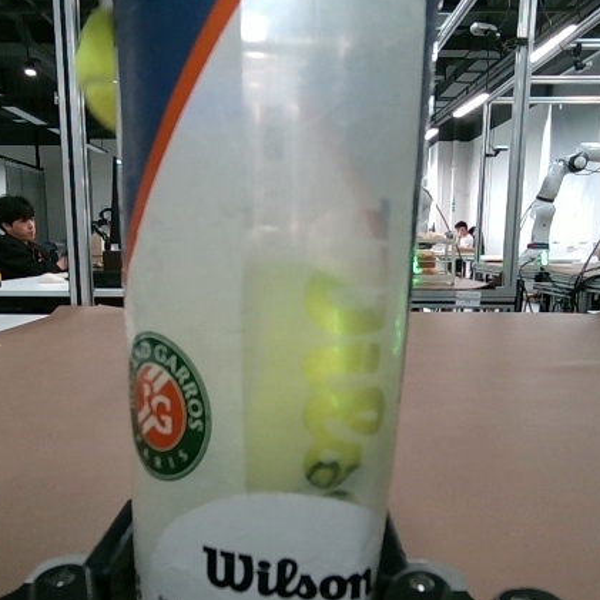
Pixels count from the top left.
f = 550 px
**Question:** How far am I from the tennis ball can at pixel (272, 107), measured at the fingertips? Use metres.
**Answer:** Around 0.126 metres to the tennis ball can at pixel (272, 107).

